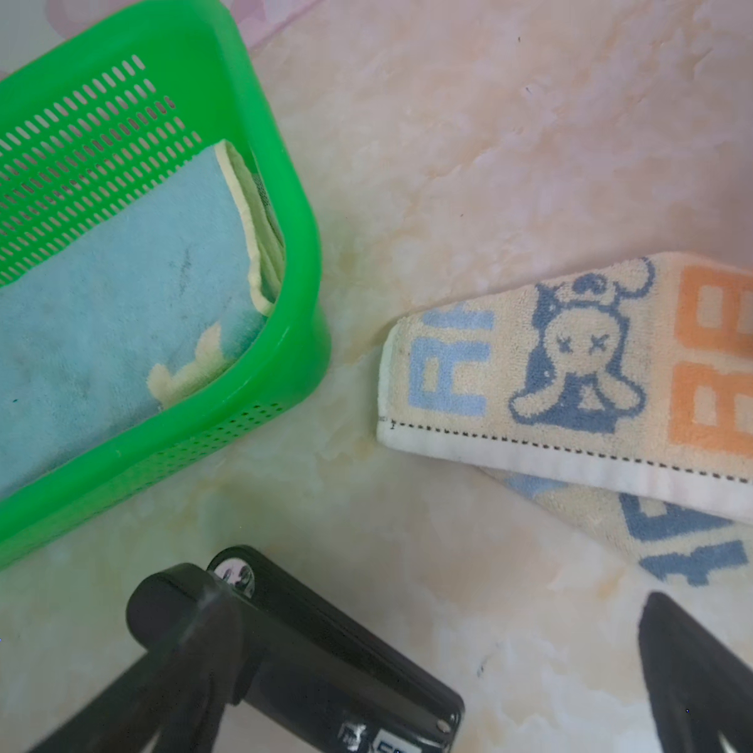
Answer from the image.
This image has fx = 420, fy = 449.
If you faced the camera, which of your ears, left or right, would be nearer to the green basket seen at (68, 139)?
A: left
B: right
B

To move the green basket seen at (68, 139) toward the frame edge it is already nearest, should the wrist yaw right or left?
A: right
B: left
A

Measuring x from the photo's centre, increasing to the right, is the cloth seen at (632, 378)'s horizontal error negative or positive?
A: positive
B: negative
A

